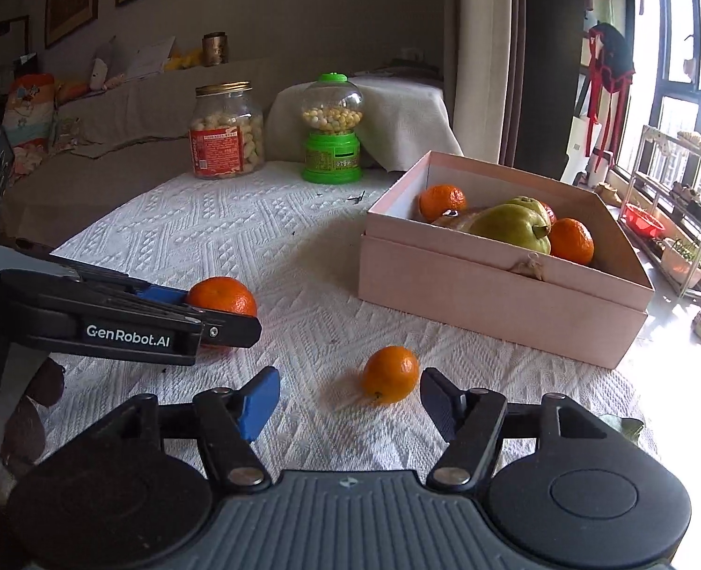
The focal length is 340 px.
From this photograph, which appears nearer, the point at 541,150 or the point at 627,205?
the point at 541,150

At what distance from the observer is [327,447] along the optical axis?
156mm

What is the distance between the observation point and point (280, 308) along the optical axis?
242 mm

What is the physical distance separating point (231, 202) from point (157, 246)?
11.8 centimetres

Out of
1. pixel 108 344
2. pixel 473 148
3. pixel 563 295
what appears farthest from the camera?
pixel 473 148

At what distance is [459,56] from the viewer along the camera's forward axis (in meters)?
0.520

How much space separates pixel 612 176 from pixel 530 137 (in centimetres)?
255.1

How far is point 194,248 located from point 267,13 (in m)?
1.330

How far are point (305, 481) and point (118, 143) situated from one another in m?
1.601

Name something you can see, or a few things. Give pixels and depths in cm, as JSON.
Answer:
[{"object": "green candy dispenser", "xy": [332, 130], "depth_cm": 43.1}, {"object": "pink box", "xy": [495, 285], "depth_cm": 20.1}, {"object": "small orange", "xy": [390, 374], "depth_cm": 16.8}]

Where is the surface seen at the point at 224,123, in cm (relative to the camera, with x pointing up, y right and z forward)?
(23.5, -18.3, 44.7)

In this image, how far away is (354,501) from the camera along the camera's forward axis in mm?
50

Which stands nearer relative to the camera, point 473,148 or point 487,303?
point 487,303

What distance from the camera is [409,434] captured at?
0.534ft

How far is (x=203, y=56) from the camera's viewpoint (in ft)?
3.444

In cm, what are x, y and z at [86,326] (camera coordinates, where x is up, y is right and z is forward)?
(-1.4, -9.0, 9.4)

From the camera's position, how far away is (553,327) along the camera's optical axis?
198mm

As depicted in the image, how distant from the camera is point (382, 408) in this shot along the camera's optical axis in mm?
177
